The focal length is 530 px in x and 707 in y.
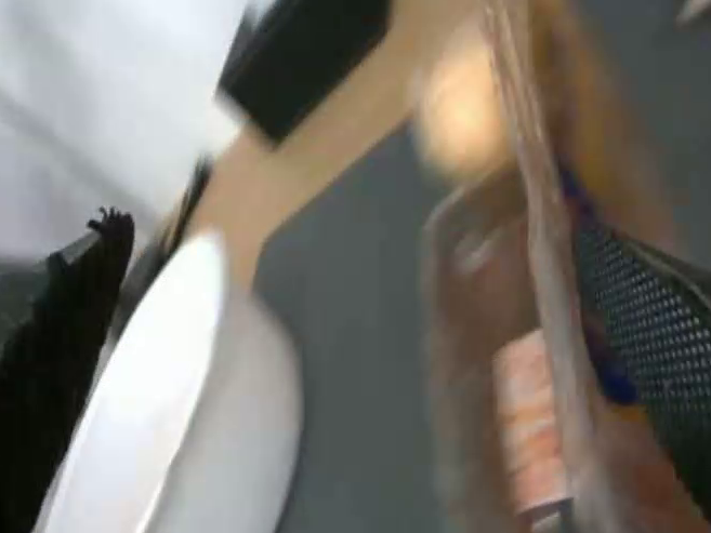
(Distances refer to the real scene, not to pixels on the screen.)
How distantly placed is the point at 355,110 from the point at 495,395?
1.036ft

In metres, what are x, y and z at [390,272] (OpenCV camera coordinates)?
(0.023, 0.003, 0.368)

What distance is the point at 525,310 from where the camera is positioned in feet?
0.886

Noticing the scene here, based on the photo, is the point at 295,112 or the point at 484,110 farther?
the point at 295,112

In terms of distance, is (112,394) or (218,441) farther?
(112,394)

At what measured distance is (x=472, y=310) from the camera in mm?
297

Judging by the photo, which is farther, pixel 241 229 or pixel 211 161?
pixel 211 161

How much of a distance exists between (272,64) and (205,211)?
0.831ft

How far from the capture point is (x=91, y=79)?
801 mm

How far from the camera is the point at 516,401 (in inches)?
10.03

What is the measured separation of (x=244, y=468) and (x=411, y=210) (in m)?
0.173

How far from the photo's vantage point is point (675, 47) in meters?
0.266

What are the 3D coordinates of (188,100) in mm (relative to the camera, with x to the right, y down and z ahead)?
(-265, -199, 805)

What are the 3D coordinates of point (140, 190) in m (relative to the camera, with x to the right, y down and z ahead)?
(-0.407, -0.108, 0.955)

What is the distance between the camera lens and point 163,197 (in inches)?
37.79

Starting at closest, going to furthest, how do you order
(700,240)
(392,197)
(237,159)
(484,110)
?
(700,240) → (484,110) → (392,197) → (237,159)

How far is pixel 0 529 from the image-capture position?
7.8 cm

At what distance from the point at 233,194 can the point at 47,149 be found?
434mm

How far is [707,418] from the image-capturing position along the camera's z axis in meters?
0.089

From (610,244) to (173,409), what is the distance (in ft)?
1.460

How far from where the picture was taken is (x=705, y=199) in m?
0.228

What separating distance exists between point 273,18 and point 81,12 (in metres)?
0.359

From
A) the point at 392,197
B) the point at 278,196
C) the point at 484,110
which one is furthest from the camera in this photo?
the point at 278,196
